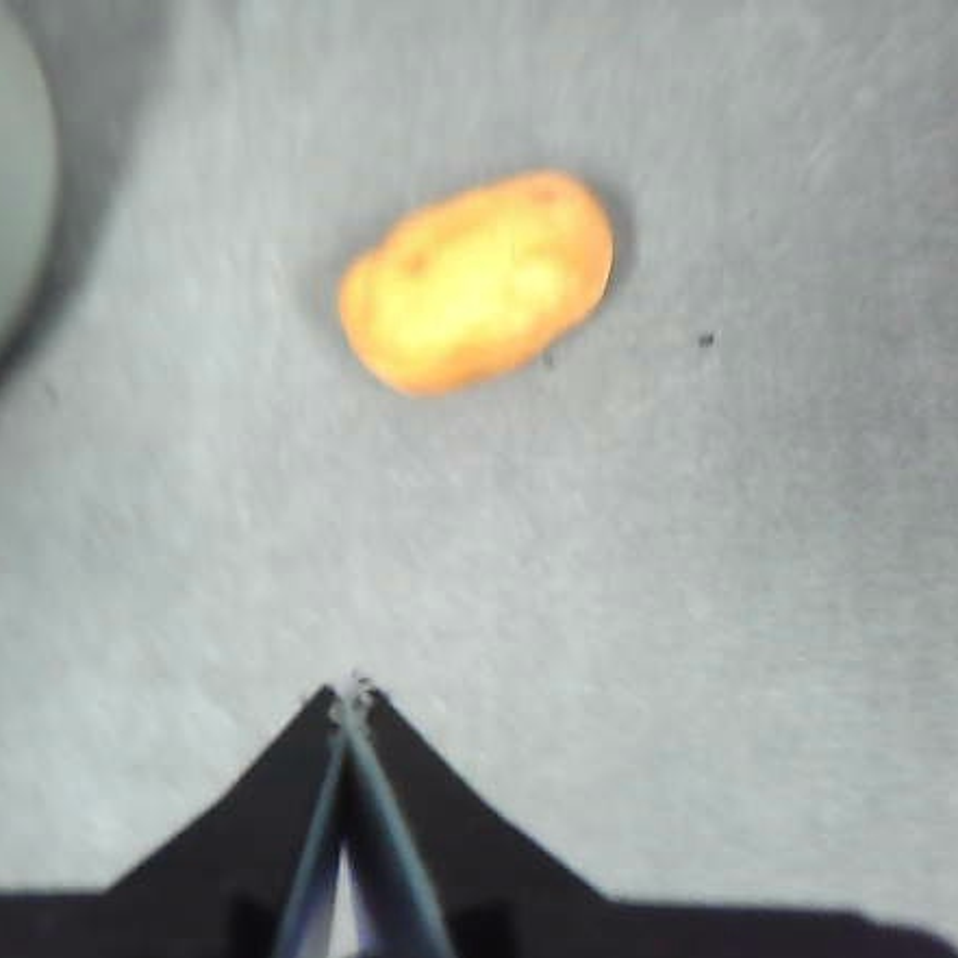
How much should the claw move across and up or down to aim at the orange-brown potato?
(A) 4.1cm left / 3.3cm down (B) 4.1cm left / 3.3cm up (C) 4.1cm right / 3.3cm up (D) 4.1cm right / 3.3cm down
C
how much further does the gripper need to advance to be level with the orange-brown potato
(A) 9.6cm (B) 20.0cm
B
